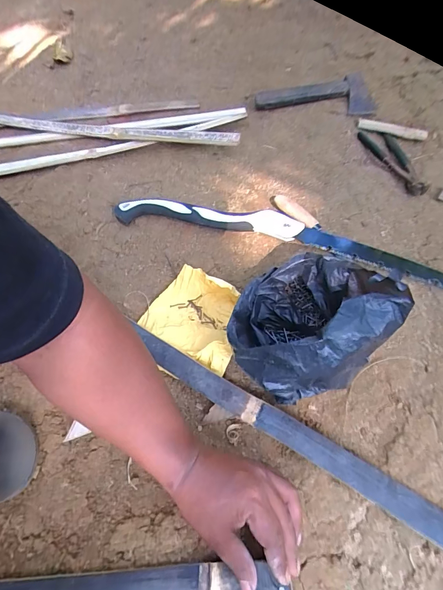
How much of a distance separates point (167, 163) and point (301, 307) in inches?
17.42

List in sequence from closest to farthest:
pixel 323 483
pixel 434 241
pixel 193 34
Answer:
pixel 323 483 < pixel 434 241 < pixel 193 34

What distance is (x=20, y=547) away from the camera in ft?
1.189

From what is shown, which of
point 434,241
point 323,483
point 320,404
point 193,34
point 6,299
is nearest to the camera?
point 6,299

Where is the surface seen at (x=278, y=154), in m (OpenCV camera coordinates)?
(0.120, -0.297, 0.707)

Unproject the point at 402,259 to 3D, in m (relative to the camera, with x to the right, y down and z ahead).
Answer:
(0.284, -0.057, 0.526)

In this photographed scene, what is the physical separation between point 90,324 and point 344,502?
0.322 m

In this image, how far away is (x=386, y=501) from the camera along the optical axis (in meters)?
0.348

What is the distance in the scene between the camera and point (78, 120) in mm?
778

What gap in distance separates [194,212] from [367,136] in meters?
0.423

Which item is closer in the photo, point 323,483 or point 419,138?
point 323,483

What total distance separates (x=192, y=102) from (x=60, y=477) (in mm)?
790

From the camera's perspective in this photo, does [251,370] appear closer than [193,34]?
Yes

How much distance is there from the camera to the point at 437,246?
0.548 m

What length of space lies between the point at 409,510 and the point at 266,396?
0.613ft

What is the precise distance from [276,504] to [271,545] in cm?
3.2

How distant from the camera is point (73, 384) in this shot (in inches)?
10.24

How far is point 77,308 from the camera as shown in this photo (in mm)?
234

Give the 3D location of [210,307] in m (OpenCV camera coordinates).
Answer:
(-0.016, 0.019, 0.512)

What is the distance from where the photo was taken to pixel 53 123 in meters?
0.782

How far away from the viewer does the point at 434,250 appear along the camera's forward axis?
54.6 cm

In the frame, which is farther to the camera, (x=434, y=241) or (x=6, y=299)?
(x=434, y=241)

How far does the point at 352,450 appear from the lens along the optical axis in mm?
389
